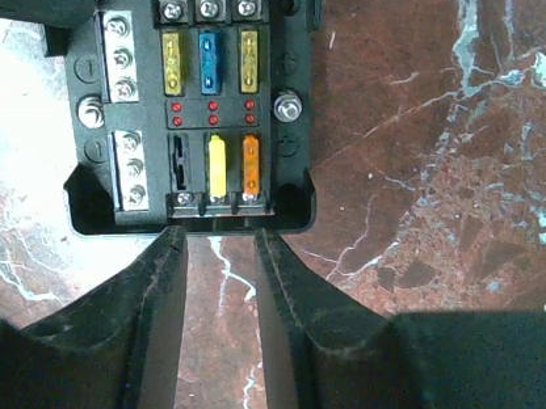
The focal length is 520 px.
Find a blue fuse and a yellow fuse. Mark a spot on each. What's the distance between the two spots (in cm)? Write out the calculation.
Blue fuse: at (210, 38), depth ≈ 16.5 cm
Yellow fuse: at (248, 34), depth ≈ 16.6 cm
Gap in the image plane ≈ 1.2 cm
Depth gap = 16.6 − 16.5 = 0.1 cm
Total distance = √(gap in the image plane² + depth gap²) = √(1.2² + 0.1²) = 1.2 cm
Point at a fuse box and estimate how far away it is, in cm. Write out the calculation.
Position in the image: (189, 74)
Opposite edges: (72, 106), (311, 106)
Size in the image = 311 − 72 = 239 px
True size ≈ 8.4 cm
Distance = focal length × true size / size in the image = 520 × 8.4 / 239 = 18.3 cm
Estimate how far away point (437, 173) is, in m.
0.209
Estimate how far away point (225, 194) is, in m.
0.182
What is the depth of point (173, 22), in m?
0.168
